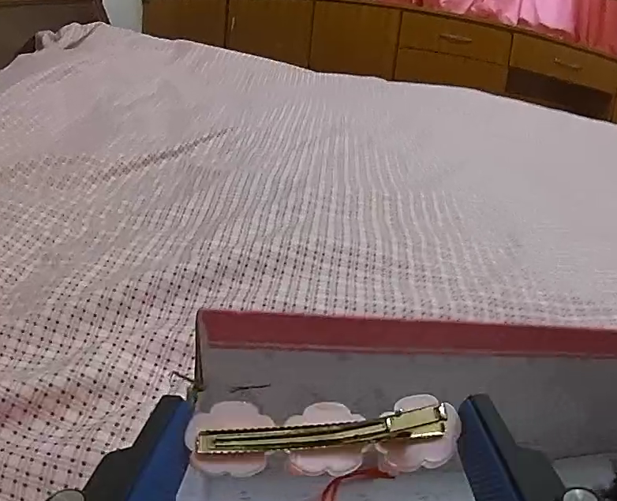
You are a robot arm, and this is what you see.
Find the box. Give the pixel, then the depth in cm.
(474, 335), 17.3 cm

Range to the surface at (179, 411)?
roughly 10.3 cm

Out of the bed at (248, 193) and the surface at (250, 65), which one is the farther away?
the surface at (250, 65)

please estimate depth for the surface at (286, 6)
roughly 186.8 cm

